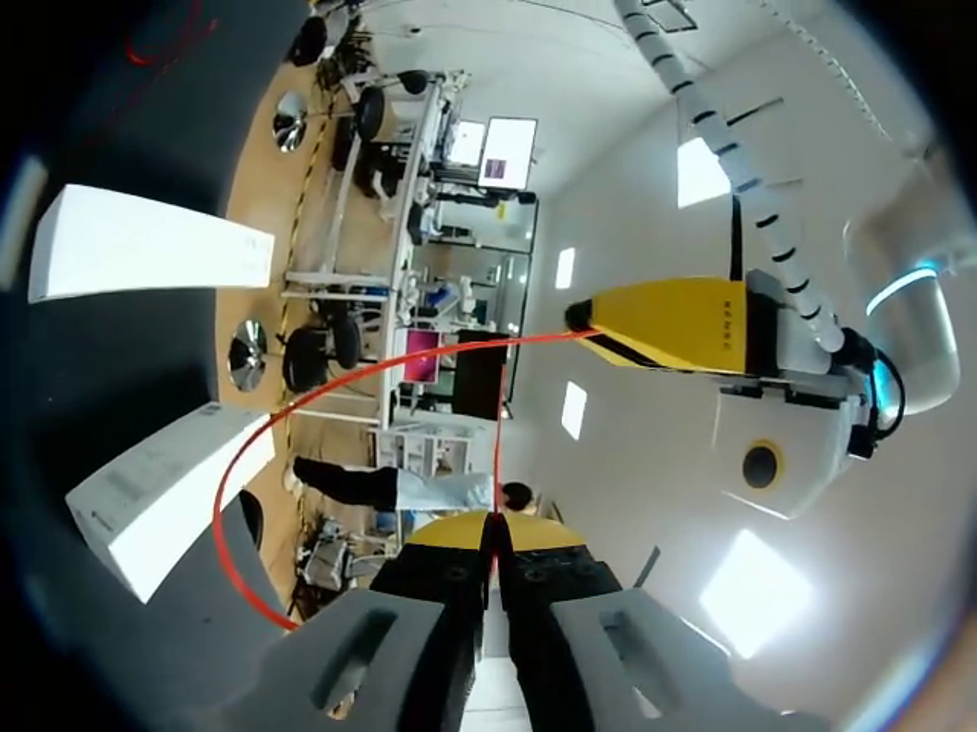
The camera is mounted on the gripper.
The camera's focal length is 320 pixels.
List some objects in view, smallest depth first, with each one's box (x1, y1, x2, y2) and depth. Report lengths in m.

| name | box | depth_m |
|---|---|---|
| round metal stool base | [227, 319, 267, 392] | 1.277 |
| black office chair | [282, 300, 362, 393] | 1.433 |
| white metal workbench | [282, 81, 443, 429] | 1.771 |
| computer monitor | [447, 120, 485, 168] | 1.887 |
| computer monitor | [478, 117, 537, 191] | 1.913 |
| computer monitor | [403, 329, 441, 384] | 2.116 |
| computer monitor | [452, 329, 508, 421] | 2.228 |

